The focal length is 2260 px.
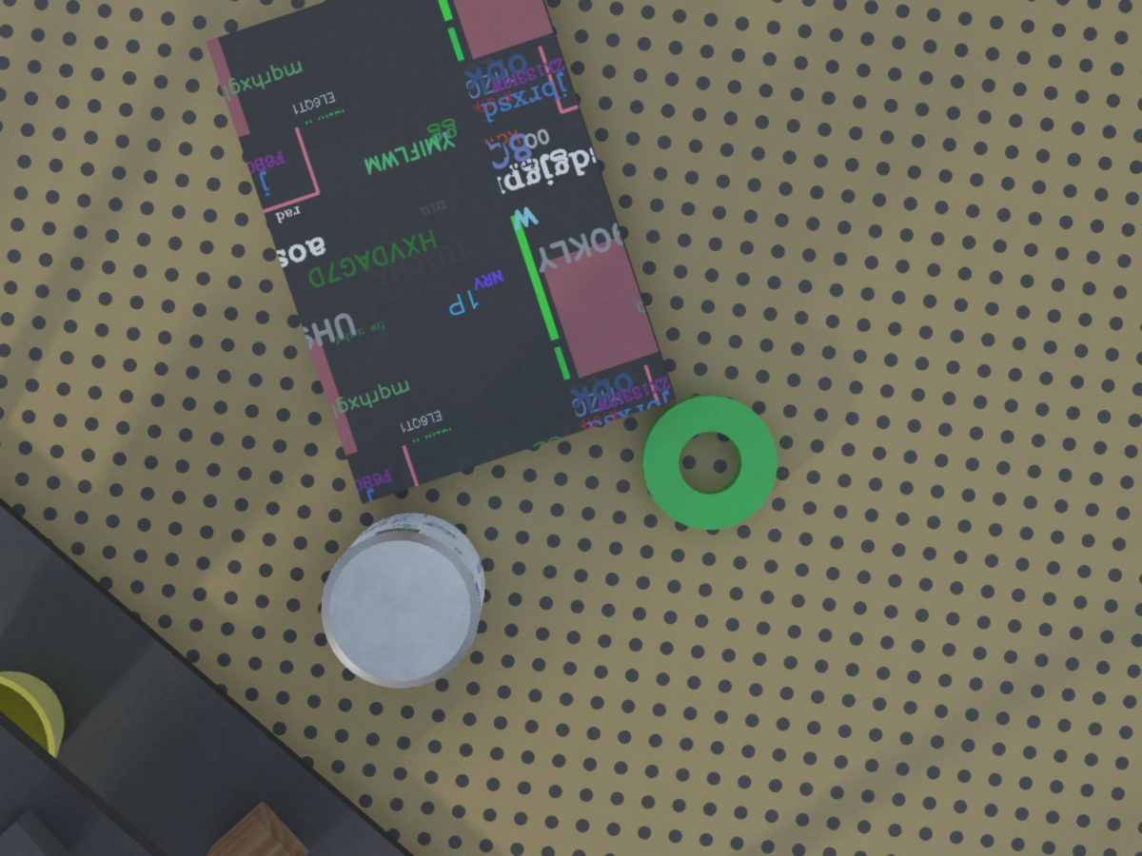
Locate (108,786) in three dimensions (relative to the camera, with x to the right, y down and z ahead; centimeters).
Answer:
(-23.5, 18.2, 115.1)

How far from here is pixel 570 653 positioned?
116.6 centimetres

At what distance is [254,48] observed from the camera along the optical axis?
1.12 meters

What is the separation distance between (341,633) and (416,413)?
5.11 inches

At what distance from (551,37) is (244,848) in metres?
0.43

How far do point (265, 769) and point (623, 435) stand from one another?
25.0 centimetres

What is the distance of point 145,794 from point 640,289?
0.36 m

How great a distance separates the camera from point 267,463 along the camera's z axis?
1.16 metres

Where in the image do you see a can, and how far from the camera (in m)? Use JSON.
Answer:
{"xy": [404, 601], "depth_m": 1.053}

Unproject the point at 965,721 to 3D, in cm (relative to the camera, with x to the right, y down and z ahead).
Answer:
(20.4, 15.2, 117.0)

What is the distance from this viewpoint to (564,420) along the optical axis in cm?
112.7

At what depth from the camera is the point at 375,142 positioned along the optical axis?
44.08 inches

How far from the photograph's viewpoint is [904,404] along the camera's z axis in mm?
1162

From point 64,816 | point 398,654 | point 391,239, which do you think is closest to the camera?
point 64,816

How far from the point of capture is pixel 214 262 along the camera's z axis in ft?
3.79

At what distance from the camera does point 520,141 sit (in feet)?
3.68

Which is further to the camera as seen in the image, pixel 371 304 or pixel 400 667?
pixel 371 304

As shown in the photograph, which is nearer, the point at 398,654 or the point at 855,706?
the point at 398,654
